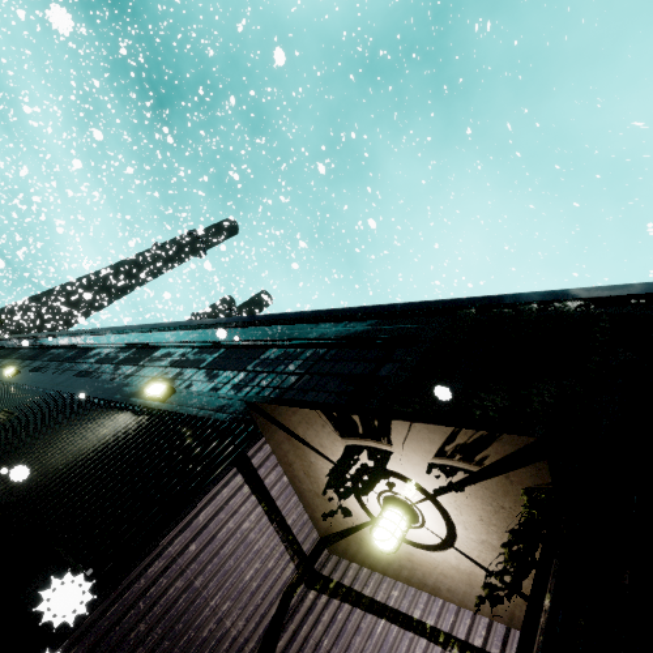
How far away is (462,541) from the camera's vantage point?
141 inches

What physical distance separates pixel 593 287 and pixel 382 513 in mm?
3360

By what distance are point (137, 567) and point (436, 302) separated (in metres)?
4.53

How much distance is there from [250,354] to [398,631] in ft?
15.6

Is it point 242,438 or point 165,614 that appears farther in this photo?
point 242,438

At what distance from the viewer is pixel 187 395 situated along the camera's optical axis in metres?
6.62

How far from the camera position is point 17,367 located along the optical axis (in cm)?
1464

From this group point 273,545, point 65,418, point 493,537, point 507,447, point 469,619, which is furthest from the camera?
point 65,418

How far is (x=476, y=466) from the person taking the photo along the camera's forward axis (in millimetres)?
3013

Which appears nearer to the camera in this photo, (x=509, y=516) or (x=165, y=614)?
(x=509, y=516)

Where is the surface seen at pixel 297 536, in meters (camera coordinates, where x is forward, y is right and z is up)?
(5.04, -0.35, -2.54)

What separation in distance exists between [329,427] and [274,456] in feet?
4.22

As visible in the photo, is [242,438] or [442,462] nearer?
[442,462]

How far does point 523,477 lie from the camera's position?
2799 mm

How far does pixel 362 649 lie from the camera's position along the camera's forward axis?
167 inches

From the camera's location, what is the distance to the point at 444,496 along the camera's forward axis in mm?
3413

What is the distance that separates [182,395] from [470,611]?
487 centimetres

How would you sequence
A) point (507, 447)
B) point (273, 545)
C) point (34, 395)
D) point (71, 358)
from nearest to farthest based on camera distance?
point (507, 447)
point (273, 545)
point (34, 395)
point (71, 358)

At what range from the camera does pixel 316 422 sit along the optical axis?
12.9 ft

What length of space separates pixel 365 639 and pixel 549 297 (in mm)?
4259

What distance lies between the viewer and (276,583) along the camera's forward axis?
478 cm

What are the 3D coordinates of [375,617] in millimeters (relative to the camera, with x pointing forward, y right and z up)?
(4475, 534, -3151)

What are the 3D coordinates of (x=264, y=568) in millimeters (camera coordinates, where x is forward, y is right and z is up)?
(4663, -685, -2701)
